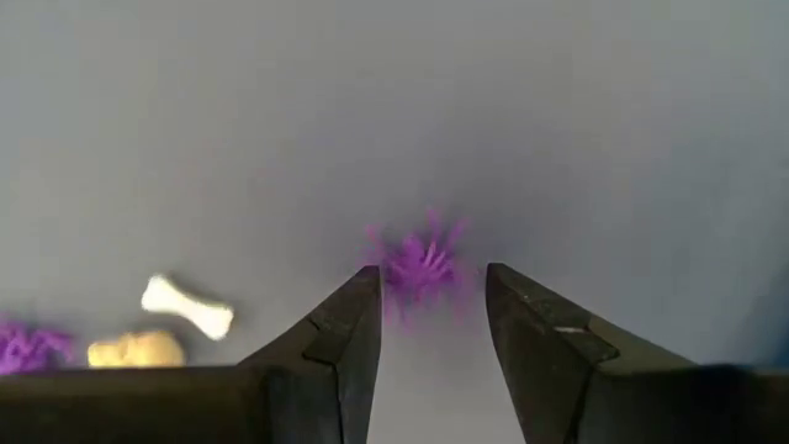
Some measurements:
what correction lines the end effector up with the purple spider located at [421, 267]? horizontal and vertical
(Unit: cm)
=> left: 0.4 cm / up: 0.5 cm
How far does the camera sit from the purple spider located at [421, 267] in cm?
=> 11.1 cm
